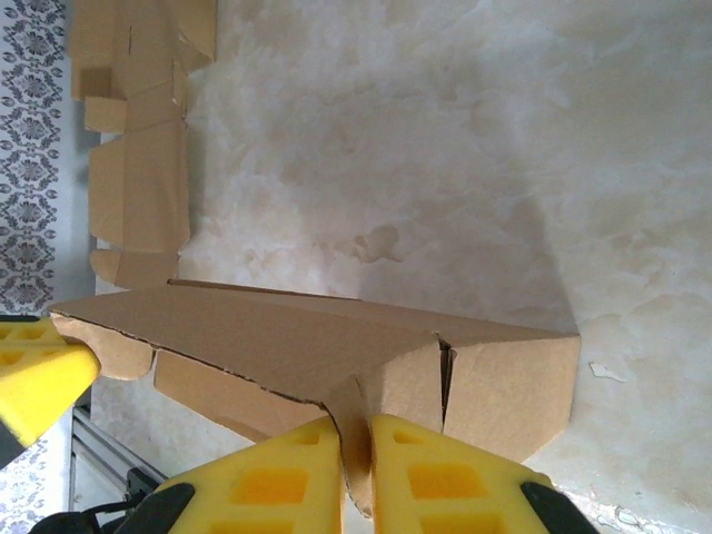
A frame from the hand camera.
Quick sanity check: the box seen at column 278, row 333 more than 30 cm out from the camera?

nope

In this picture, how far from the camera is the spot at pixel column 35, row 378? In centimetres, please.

~16.9 cm

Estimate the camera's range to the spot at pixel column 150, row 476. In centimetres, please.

~52.9 cm

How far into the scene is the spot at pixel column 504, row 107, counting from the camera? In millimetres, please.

~258 mm

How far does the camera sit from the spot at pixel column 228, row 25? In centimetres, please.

~43.5 cm

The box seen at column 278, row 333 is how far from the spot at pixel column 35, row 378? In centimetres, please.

~11.6 cm

